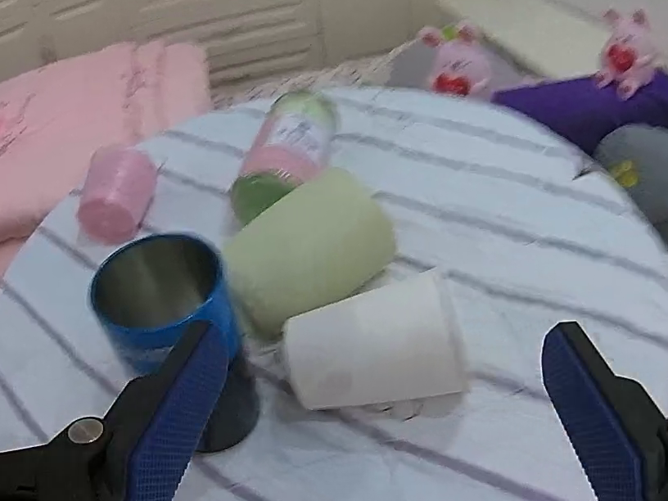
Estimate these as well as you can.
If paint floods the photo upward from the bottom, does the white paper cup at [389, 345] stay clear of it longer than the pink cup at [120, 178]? no
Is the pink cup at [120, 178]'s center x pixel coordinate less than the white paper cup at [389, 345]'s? yes
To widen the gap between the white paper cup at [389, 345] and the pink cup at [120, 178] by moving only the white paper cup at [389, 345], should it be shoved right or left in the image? right
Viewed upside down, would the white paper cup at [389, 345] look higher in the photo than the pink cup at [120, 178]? yes
